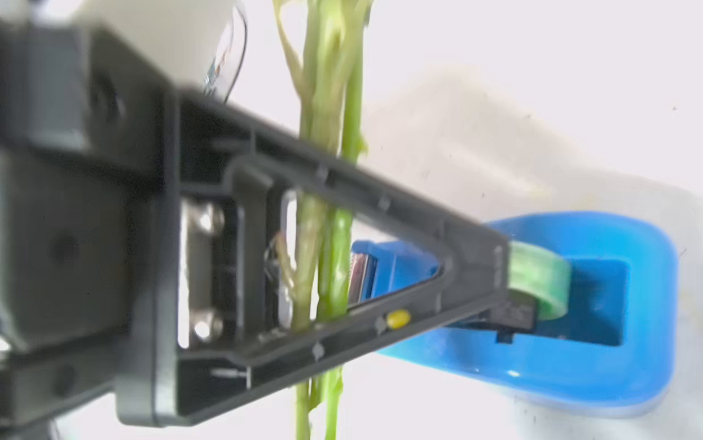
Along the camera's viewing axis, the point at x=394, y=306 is 0.092 m out.
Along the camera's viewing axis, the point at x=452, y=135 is 0.206 m out.
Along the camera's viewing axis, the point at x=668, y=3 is 0.179 m out.
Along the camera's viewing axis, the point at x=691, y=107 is 0.159 m out.
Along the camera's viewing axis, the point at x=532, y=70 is 0.197 m out.
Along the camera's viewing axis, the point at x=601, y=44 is 0.186 m out.
